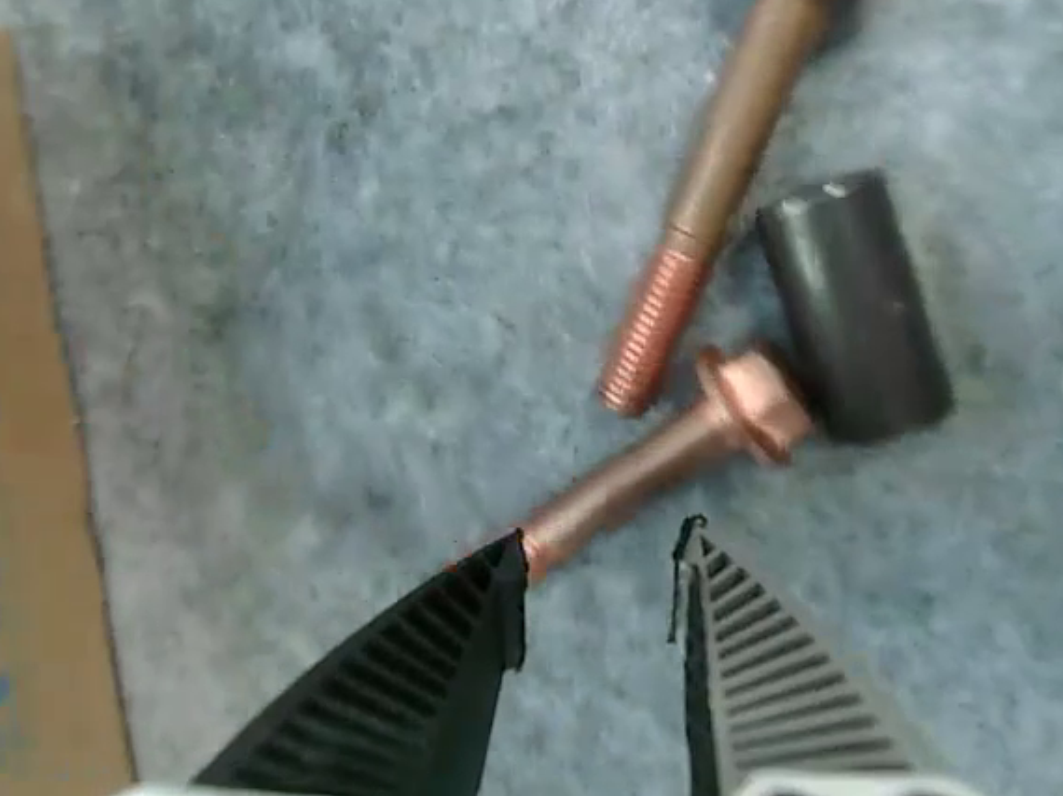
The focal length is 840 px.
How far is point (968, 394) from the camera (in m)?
0.125
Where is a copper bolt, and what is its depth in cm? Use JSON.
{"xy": [679, 452], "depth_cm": 12.7}
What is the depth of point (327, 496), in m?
0.151
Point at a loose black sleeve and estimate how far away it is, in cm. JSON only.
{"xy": [855, 310], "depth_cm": 11.1}
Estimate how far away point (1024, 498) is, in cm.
12.8
